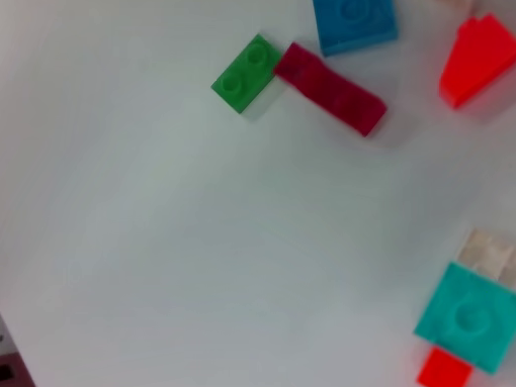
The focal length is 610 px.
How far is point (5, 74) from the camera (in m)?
0.310
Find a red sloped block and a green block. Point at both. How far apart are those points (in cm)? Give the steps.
Red sloped block: at (340, 97), depth: about 25.3 cm
Green block: at (247, 75), depth: about 26.7 cm
Difference across the image: about 4.0 cm
Depth difference = 26.7 - 25.3 = 1.4 cm
Total distance = sqrt(difference across the image^2 + depth difference^2) = sqrt(4.0^2 + 1.4^2) = 4.2 cm
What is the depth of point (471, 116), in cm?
24.6
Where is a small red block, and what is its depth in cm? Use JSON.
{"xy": [445, 373], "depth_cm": 22.9}
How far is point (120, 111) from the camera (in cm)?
28.9
